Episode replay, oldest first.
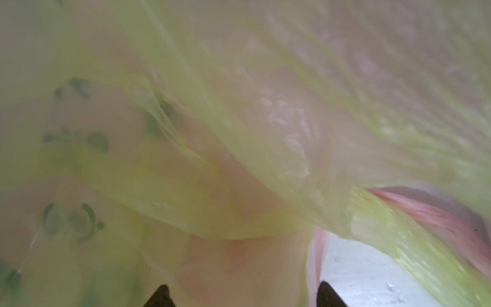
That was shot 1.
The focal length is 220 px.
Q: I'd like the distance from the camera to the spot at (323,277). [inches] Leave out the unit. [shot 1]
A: 4.9
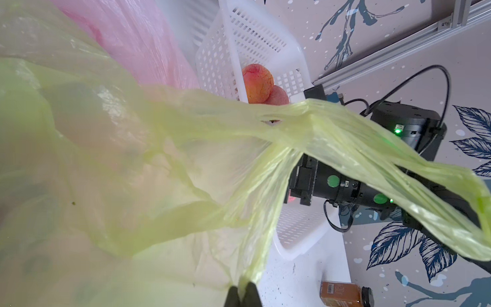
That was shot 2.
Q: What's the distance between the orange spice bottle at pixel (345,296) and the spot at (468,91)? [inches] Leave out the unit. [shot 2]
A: 24.9
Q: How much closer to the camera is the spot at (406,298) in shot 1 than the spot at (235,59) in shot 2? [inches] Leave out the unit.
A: 7.1
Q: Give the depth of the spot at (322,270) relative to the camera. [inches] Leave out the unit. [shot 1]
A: 4.9
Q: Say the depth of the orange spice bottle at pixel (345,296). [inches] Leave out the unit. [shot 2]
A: 19.6
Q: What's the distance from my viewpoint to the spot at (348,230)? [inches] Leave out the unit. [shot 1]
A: 5.0
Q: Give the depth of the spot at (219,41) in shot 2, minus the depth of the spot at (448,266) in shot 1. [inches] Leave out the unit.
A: 8.2
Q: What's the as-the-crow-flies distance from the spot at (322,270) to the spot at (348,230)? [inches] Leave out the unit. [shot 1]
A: 1.0
